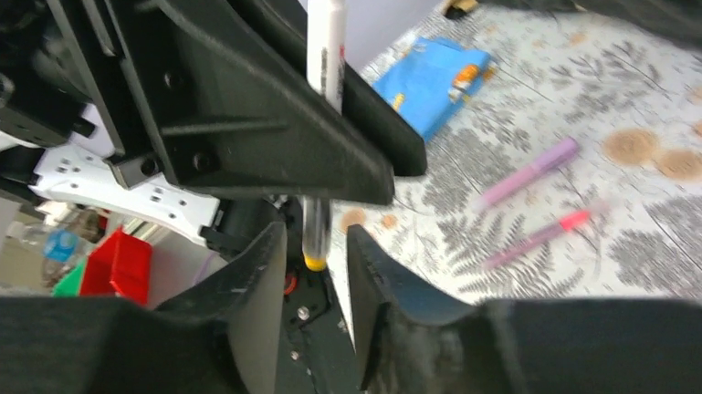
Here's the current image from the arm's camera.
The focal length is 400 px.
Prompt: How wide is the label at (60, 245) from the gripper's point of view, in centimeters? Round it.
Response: That'd be about 6 centimeters.

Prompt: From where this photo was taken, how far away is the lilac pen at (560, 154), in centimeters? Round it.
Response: The depth is 38 centimeters.

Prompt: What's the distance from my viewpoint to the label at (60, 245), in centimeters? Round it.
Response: Maybe 82 centimeters.

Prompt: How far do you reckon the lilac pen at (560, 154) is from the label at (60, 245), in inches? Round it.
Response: Close to 36 inches.

